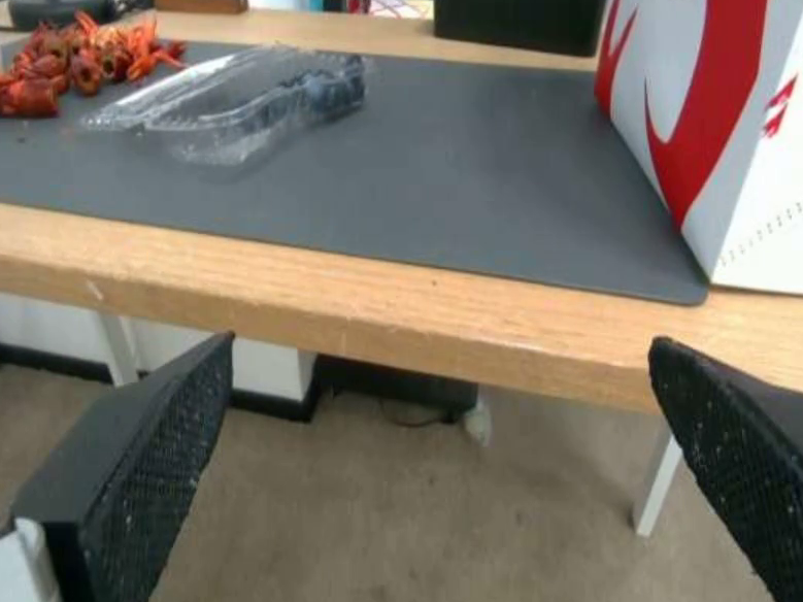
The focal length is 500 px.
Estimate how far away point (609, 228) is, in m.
0.34
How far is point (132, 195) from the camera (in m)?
0.36
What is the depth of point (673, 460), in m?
1.00
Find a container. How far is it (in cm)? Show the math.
Location: (231, 102)
Edge pixels: (135, 140), (366, 70)
Span in pixels = sqrt((366 - 135)**2 + (140 - 70)**2) = 241 px
Real span ~ 21.4 cm
Distance from the camera = focal length * real span / span in pixels = 500 * 21.4 / 241 = 44.4 cm
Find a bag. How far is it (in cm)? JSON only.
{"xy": [768, 108], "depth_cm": 24.3}
